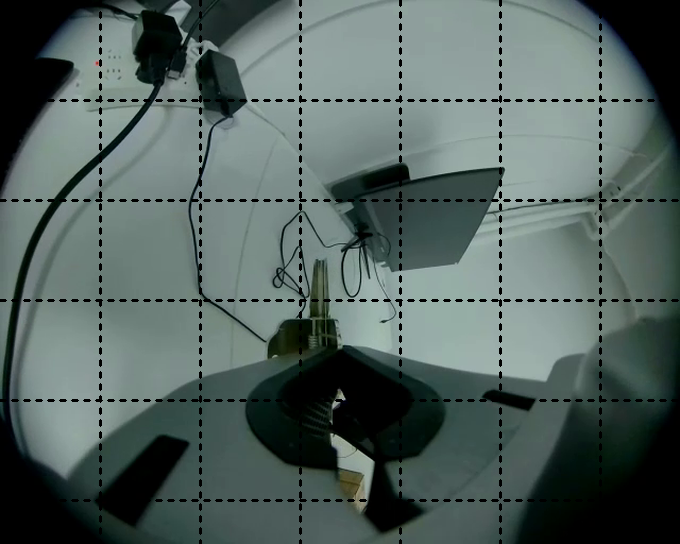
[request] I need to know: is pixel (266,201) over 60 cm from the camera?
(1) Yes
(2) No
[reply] 2
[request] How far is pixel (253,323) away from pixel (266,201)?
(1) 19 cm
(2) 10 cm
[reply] 1
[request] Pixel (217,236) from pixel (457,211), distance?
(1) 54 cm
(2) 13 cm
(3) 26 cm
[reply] 1
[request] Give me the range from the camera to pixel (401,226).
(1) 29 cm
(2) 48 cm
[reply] 2
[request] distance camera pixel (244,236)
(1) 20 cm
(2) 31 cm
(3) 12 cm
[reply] 1
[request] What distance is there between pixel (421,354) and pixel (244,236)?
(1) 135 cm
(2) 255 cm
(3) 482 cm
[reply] 1
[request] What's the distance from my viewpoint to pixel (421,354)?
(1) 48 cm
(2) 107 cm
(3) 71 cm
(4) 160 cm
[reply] 2
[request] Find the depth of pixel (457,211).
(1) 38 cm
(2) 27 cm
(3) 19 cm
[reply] 1
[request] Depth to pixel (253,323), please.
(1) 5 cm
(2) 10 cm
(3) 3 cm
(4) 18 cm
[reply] 4
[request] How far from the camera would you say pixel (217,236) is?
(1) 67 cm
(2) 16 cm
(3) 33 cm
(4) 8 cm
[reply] 2
